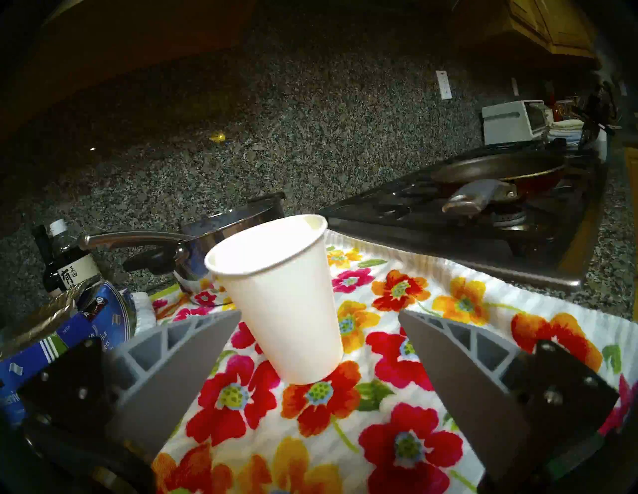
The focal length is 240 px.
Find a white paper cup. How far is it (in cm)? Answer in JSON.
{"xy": [271, 266], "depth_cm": 12.3}
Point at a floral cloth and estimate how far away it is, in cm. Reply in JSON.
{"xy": [373, 429], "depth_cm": 12.5}
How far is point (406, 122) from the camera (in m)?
0.769
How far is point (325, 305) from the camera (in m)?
0.155
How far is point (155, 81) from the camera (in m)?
0.429
